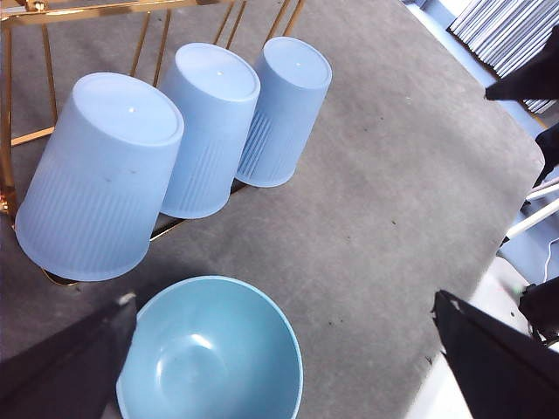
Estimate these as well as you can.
the 3d offset from hand to the bowl at (x=214, y=358) in hand frame
Report lengths in cm. Just the number. Positive means right and up and forward. -> (-5.4, -13.7, 13.4)
Would a 20 cm advance of the TCP along its approach vector fall short of the tilted cup at (x=96, y=175)? (yes/no) -> no
pointing at the tilted cup at (x=96, y=175): required horizontal and vertical move
Report lengths in cm. Just the number. Use signs: + is right and up. -> (-9.9, 1.6)
